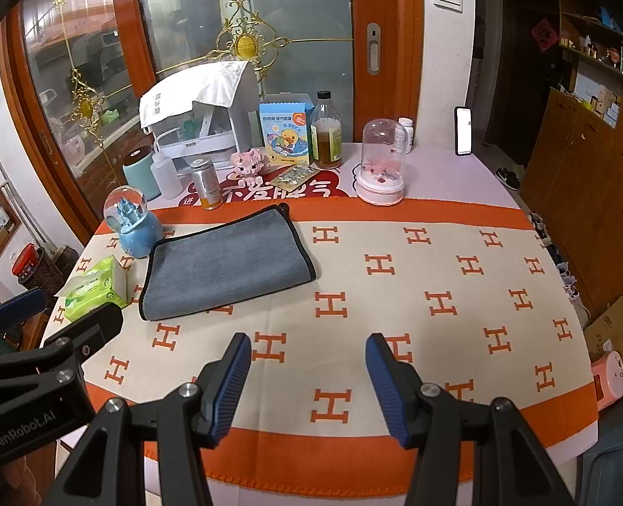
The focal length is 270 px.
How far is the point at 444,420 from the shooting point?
0.200 feet

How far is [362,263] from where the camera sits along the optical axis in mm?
429

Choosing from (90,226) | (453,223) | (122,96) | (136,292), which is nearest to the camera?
(136,292)

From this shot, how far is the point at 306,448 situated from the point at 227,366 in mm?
242

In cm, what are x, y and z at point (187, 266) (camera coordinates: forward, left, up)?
(43.7, 22.2, -2.1)

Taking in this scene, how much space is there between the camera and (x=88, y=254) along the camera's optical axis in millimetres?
502

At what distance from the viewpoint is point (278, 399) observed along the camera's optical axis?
0.291 meters

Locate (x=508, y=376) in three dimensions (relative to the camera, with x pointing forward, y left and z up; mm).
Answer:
(272, -290, -174)

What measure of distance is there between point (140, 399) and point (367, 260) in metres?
0.424

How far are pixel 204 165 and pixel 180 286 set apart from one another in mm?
253

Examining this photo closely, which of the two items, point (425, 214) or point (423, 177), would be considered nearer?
point (425, 214)

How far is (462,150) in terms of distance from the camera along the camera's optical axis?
68.9cm

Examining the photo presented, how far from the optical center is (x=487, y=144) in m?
2.457

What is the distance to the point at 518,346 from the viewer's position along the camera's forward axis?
0.300 m

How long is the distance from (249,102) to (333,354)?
2.156ft

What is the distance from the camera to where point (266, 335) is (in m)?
0.353

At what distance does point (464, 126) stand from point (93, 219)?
167.4cm

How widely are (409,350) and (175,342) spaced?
34.3 cm

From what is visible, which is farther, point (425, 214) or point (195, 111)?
point (195, 111)

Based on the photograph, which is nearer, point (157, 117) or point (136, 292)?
point (136, 292)

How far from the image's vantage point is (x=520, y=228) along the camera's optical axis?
18.55 inches

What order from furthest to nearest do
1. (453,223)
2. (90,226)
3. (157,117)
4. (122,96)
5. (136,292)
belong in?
(90,226) → (122,96) → (157,117) → (453,223) → (136,292)

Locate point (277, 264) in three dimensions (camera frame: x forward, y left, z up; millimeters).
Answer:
(412, 53, -18)
